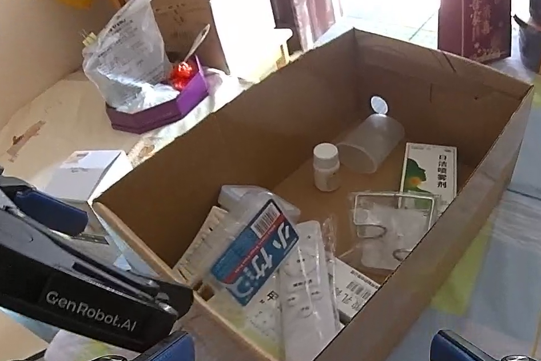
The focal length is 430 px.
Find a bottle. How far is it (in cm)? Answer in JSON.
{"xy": [326, 166], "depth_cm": 42.2}
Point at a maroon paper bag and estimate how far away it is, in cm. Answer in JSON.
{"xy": [476, 0], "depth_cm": 49.6}
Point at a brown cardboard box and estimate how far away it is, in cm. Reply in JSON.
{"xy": [259, 140], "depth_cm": 40.5}
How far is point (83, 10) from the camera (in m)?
1.344
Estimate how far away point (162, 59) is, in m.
1.119
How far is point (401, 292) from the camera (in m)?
0.251
